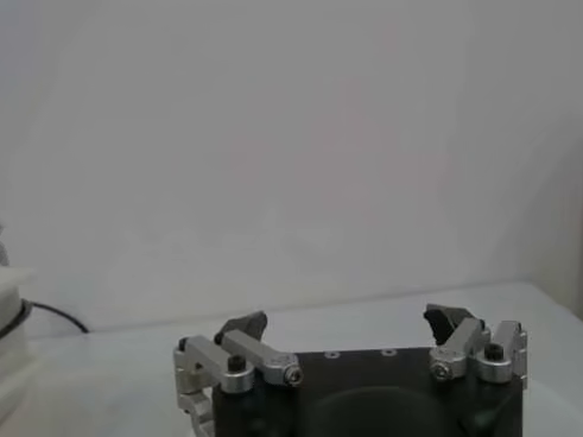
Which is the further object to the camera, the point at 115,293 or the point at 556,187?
the point at 115,293

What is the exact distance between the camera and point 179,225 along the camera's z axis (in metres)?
0.631

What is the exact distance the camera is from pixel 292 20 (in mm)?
537

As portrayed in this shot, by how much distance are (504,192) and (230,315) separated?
46.8cm

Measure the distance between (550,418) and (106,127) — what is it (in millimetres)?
647

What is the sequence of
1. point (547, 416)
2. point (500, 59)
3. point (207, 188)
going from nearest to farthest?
point (547, 416) → point (500, 59) → point (207, 188)

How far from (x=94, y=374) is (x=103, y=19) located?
488 millimetres

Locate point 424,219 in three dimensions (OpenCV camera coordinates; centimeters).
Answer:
(20.1, 0.1, 57.3)

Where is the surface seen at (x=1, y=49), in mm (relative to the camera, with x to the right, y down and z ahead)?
(-417, -244, 606)

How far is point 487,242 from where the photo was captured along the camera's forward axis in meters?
0.566

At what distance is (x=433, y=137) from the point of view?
1.783 ft

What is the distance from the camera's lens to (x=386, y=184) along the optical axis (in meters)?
0.570

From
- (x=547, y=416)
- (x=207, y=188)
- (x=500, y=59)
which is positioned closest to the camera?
(x=547, y=416)

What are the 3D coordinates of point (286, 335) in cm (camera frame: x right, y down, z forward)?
(-0.5, 16.3, 54.4)

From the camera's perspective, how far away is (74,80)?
1.973 ft

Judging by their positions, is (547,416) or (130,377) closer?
(547,416)

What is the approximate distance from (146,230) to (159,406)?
29.2 centimetres

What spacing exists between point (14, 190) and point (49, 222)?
2.77 inches

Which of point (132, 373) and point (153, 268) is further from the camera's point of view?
point (153, 268)

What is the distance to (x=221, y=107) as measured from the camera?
579 millimetres

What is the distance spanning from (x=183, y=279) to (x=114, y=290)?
0.392 feet

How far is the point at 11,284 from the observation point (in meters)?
0.263

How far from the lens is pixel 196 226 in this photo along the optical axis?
2.059 ft
